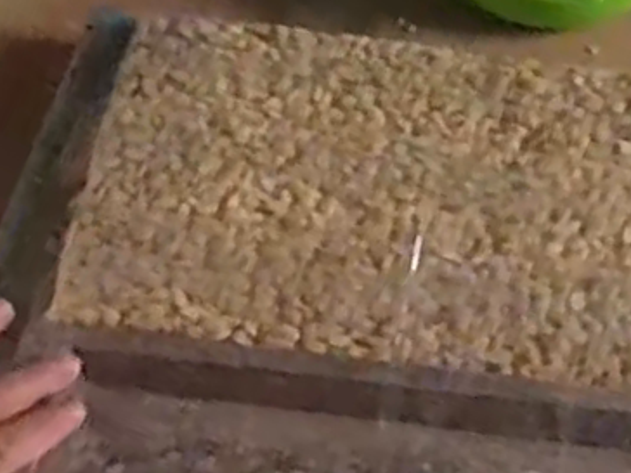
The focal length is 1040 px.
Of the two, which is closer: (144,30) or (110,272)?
(110,272)

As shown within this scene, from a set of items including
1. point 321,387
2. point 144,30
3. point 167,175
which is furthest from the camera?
point 144,30

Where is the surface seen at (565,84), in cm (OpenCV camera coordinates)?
(13.4, -8.2, 54.2)

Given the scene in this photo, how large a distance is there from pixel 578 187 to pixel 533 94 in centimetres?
6.6

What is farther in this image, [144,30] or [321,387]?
[144,30]

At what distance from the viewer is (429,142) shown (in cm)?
52.1

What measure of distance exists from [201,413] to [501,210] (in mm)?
169

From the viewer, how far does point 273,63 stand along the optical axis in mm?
552

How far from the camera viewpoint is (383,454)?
0.472 metres

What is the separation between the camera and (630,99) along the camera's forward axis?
535 mm

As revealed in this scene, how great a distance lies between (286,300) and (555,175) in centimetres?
14.8

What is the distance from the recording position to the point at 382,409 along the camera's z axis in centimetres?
44.4

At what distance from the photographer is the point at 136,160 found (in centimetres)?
51.8

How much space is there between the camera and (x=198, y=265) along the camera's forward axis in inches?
19.03

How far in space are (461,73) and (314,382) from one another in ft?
0.626

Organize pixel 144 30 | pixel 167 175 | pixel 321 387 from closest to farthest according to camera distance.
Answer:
1. pixel 321 387
2. pixel 167 175
3. pixel 144 30

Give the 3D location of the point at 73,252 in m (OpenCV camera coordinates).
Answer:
(-0.109, 0.007, 0.496)

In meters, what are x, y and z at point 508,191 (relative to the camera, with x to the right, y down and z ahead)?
(0.095, -0.022, 0.504)

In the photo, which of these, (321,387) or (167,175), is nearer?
(321,387)

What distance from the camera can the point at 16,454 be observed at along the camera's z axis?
1.400 ft

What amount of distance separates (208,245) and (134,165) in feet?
0.203

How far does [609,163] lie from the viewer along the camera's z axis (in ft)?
1.678

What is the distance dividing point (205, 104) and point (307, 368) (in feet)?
0.507
